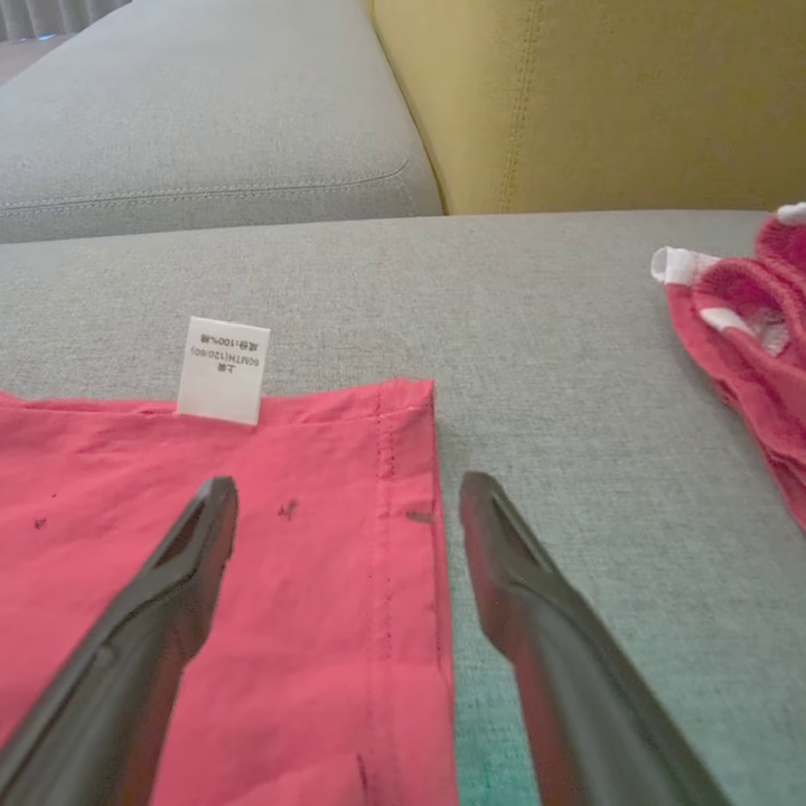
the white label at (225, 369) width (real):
2.6 cm
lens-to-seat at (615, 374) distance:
20.6 cm
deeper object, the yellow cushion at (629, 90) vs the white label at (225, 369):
The yellow cushion
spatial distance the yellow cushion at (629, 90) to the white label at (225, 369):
38.0 cm
